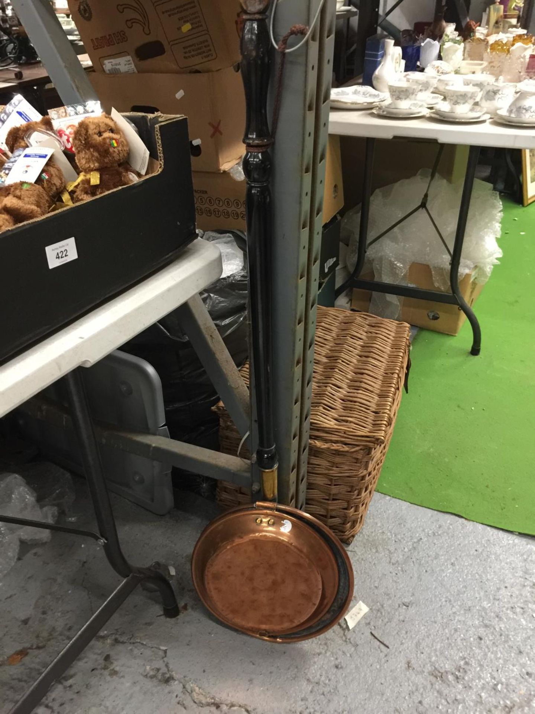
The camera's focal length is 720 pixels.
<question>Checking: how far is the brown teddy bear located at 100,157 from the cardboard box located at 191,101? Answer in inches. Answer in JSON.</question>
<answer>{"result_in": 24.7}</answer>
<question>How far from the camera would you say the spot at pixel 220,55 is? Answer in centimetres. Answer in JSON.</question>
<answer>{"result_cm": 158.2}</answer>
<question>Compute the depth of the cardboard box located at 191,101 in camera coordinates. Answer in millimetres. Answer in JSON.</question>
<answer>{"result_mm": 1646}</answer>
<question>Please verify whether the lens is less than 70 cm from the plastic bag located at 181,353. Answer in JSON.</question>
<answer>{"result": false}</answer>
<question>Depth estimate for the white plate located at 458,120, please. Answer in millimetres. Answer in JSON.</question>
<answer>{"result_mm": 1893}</answer>
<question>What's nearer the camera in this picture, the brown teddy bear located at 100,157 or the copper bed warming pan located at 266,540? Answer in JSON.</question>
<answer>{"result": "brown teddy bear"}</answer>
